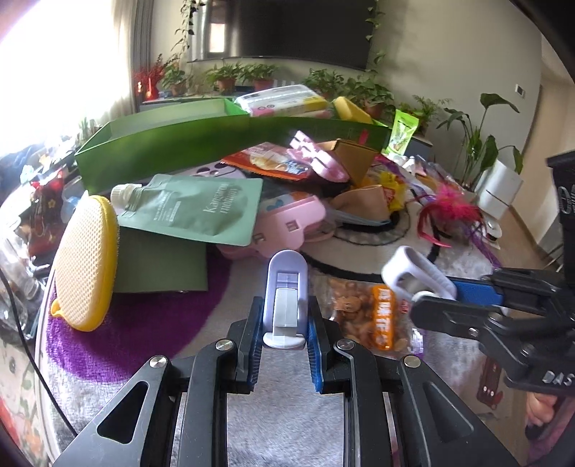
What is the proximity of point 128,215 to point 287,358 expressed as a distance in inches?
6.47

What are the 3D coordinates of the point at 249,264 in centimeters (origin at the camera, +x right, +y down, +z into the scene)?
(-3.0, 1.6, 18.2)

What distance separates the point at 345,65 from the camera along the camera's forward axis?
117.1 centimetres

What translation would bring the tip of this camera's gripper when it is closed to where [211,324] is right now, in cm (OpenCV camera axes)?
(-5.1, 2.0, 1.1)

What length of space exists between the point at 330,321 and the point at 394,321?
7.7cm

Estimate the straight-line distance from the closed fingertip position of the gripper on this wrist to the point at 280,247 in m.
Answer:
0.052

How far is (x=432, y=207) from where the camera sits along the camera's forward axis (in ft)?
0.753

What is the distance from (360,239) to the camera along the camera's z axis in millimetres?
216

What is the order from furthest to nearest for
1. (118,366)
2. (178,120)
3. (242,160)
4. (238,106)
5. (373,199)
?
(178,120) > (238,106) > (242,160) > (373,199) > (118,366)

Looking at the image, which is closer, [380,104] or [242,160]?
[242,160]

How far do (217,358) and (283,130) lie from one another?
32.7 centimetres

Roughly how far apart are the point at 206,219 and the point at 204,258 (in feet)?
0.108

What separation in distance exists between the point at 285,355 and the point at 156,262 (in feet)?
0.378

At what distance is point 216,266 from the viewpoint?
0.177m

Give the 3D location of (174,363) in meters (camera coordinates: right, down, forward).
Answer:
(-0.043, 0.045, 0.068)

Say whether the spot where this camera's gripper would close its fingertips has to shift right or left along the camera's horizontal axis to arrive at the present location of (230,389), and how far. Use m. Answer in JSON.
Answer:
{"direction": "left", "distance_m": 0.020}

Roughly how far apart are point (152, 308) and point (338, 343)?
13.6 centimetres

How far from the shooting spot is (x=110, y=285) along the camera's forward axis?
0.108 metres

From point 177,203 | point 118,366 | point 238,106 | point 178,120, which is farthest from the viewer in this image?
point 178,120

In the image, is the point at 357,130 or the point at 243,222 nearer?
the point at 243,222

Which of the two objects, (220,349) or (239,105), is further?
(239,105)

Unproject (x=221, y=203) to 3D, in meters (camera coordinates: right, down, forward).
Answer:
(-0.052, -0.034, 0.171)

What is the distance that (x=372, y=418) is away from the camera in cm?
4.2

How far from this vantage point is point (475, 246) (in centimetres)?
23.0

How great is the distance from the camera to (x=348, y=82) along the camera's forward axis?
47.70 inches

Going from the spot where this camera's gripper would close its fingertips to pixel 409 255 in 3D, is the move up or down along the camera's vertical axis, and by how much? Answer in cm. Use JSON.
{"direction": "up", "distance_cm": 2.9}

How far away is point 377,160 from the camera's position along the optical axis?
378 millimetres
